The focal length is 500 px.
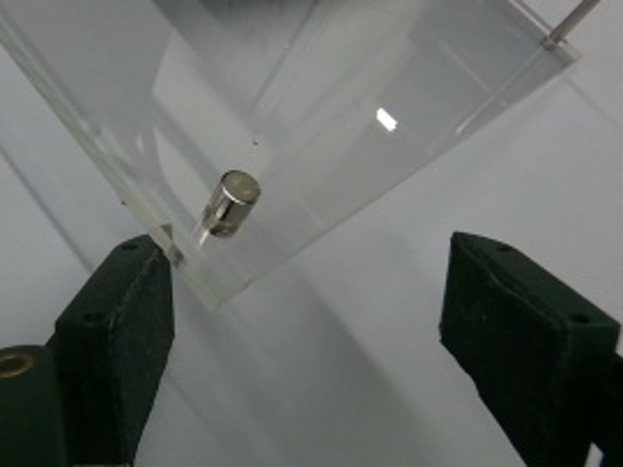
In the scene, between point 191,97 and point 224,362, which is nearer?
point 224,362

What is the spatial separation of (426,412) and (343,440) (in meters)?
0.028

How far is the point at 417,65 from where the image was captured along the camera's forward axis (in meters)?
0.223

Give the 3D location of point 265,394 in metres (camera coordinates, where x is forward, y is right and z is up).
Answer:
(0.130, -0.012, -0.042)

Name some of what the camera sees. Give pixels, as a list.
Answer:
- short metal stud [226, 203]

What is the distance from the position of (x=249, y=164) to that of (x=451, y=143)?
0.276 ft

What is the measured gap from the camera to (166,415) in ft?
0.387

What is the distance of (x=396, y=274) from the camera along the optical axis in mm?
166

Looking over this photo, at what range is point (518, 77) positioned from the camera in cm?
24.1

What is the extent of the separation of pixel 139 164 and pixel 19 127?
1.45 inches

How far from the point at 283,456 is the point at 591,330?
81 millimetres

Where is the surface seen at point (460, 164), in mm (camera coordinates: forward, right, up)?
(198, 57, 27)

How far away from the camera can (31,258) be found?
0.419 feet

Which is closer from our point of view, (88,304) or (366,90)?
(88,304)

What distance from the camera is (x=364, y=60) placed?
214 millimetres

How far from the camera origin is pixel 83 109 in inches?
6.15

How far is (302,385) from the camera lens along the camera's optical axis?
0.135 metres

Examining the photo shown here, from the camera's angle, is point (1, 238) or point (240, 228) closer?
point (1, 238)
